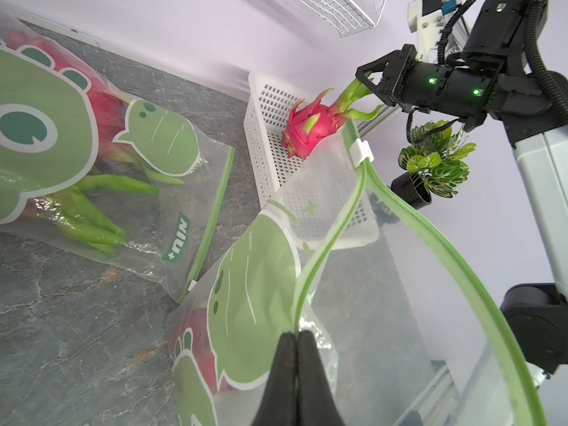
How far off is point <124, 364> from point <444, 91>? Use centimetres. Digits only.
49.6
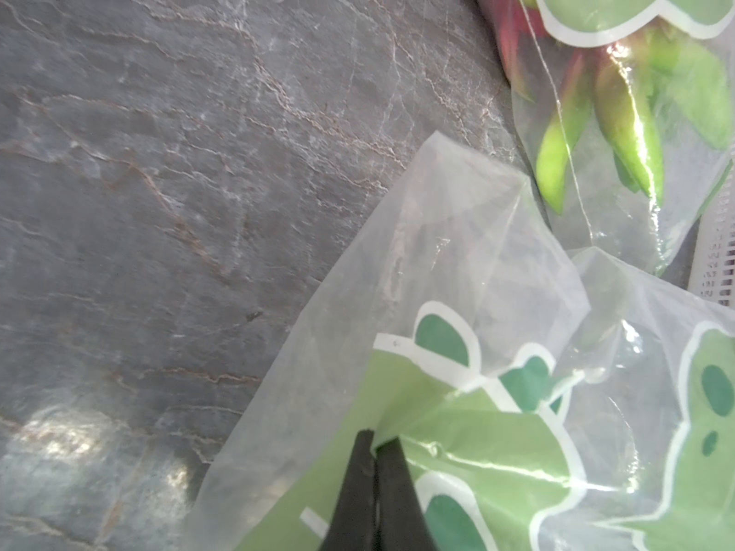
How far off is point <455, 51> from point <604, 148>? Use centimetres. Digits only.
10.2
